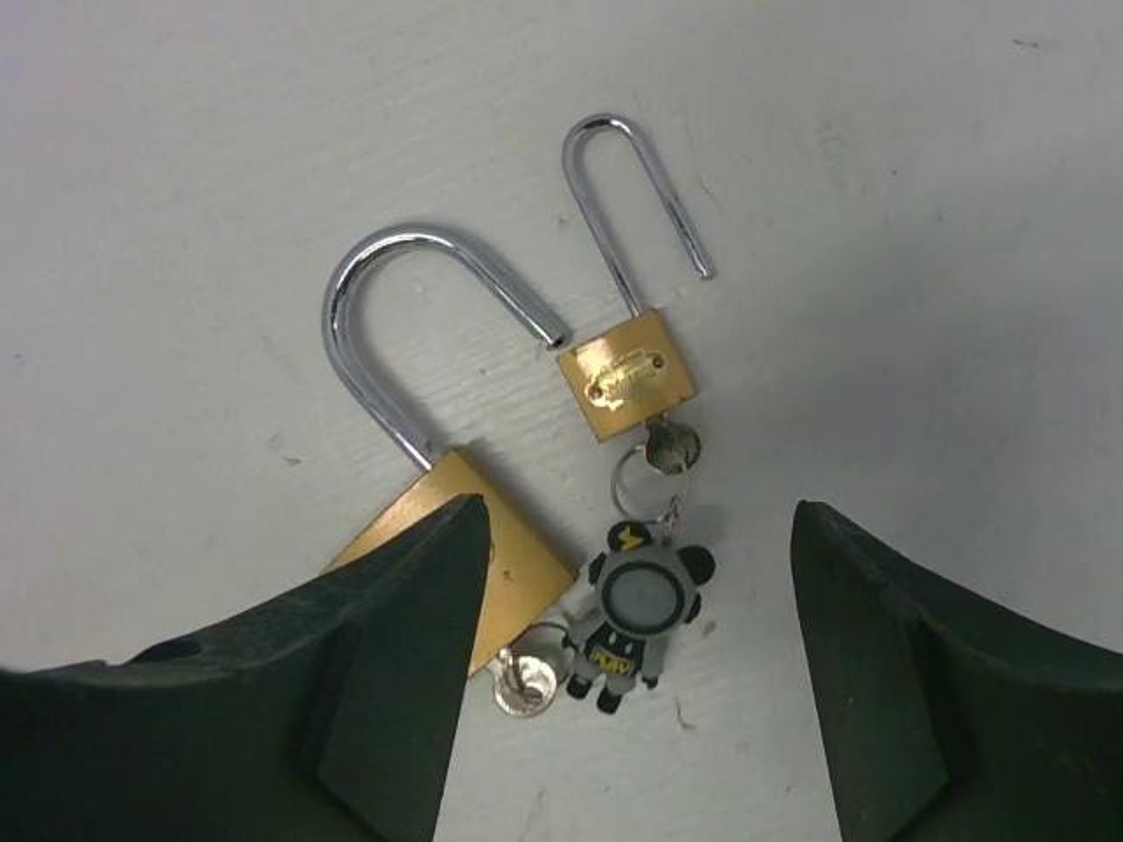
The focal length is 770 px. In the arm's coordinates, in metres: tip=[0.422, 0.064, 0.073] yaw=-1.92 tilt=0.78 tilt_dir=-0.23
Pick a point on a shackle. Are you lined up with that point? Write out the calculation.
Shackle: pixel (402, 237)
Where the gripper would land, going straight down: (666, 464)
Offset right in the image ≈ -0.074 m
Offset up in the image ≈ 0.063 m
Image right, in the arm's axes = (cos(yaw), sin(yaw)) = (cos(-1.92), sin(-1.92)) = (-0.342, -0.940)
Image up, in the arm's axes = (-sin(yaw), cos(yaw)) = (0.940, -0.342)
Move = offset right × image right + offset up × image up = -0.074 × (-0.342, -0.940) + 0.063 × (0.940, -0.342) = (0.085, 0.048) m
Target = tip + move = (0.422, 0.064) + (0.085, 0.048) = (0.507, 0.112) m
Length of the move = √(0.085² + 0.048²) = 0.098 m
Lined up (within 0.02 m)? 0.098 ≥ 0.02, so no
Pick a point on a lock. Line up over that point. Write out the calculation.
Lock: pixel (530, 577)
Where the gripper would land, going straight down: (666, 464)
Offset right in the image ≈ -0.036 m
Offset up in the image ≈ -0.030 m
Image right, in the arm's axes = (cos(yaw), sin(yaw)) = (cos(-1.92), sin(-1.92)) = (-0.342, -0.940)
Image up, in the arm's axes = (-sin(yaw), cos(yaw)) = (0.940, -0.342)
Move = offset right × image right + offset up × image up = -0.036 × (-0.342, -0.940) + (-0.030) × (0.940, -0.342) = (-0.016, 0.044) m
Target = tip + move = (0.422, 0.064) + (-0.016, 0.044) = (0.406, 0.108) m
Length of the move = √((-0.016)² + 0.044²) = 0.047 m
Already lined up (within 0.02 m)? 0.047 ≥ 0.02, so no
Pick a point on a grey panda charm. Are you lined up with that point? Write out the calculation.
Grey panda charm: pixel (644, 577)
Where the gripper would land, going straight down: (666, 464)
Offset right in the image ≈ -0.004 m
Offset up in the image ≈ -0.027 m
Image right, in the arm's axes = (cos(yaw), sin(yaw)) = (cos(-1.92), sin(-1.92)) = (-0.342, -0.940)
Image up, in the arm's axes = (-sin(yaw), cos(yaw)) = (0.940, -0.342)
Move = offset right × image right + offset up × image up = -0.004 × (-0.342, -0.940) + (-0.027) × (0.940, -0.342) = (-0.024, 0.013) m
Target = tip + move = (0.422, 0.064) + (-0.024, 0.013) = (0.398, 0.077) m
Length of the move = √((-0.024)² + 0.013²) = 0.027 m
Lined up (within 0.02 m)? 0.027 ≥ 0.02, so no
